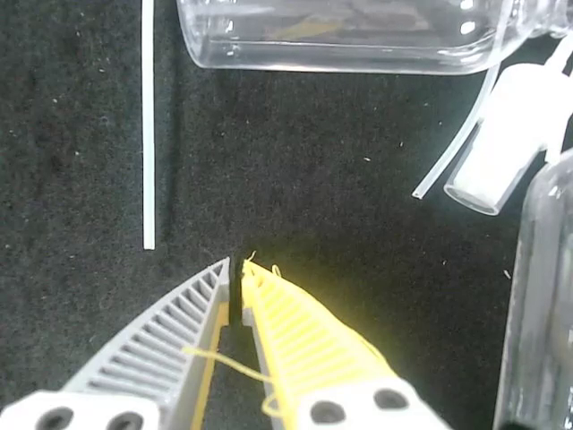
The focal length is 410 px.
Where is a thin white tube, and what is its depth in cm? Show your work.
Position in the image: (452, 150)
Edges: (419, 198), (499, 69)
Apparent size = √((499 - 419)² + (198 - 69)²) = 152 px
Actual size ≈ 4.9 cm
Distance from the camera = focal length × actual size / apparent size = 410 × 4.9 / 152 = 13.2 cm
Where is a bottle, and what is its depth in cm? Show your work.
Position in the image: (395, 36)
Edges: (184, 37), (527, 37)
Apparent size = 527 - 184 = 343 px
Actual size ≈ 11.2 cm
Distance from the camera = focal length × actual size / apparent size = 410 × 11.2 / 343 = 13.4 cm
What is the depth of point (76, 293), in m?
0.145
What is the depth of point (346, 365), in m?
0.089
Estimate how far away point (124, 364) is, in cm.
8.7
